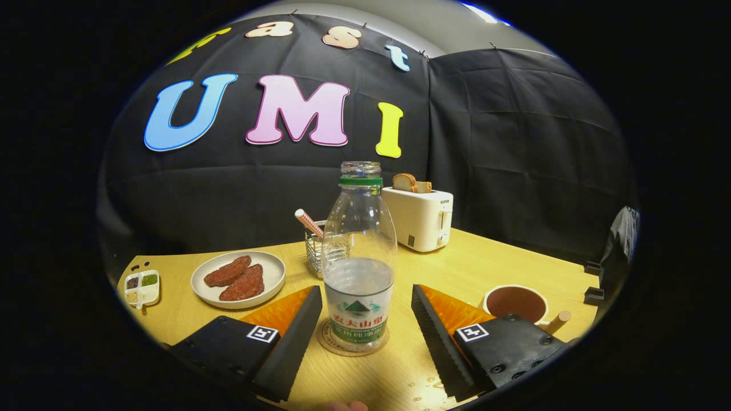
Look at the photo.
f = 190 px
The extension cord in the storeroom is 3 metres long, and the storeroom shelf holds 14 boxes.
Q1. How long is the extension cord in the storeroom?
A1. The extension cord is 3 metres long.

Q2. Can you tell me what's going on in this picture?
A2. A two-jawed gripper faces a wooden table set with a clear bottle, a plate of food, a toaster with bread and a few other items, in front of a black curtain with colourful letters.

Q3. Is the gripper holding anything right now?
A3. No, its jaws are open and it doesn't appear to be holding anything.

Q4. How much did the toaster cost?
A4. The photo can't tell me what the toaster cost.

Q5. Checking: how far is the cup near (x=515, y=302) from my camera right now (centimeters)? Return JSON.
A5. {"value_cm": 13.0}

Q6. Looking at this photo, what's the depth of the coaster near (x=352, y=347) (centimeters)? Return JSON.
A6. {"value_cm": 15.1}

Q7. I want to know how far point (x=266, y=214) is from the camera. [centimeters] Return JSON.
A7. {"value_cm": 48.1}

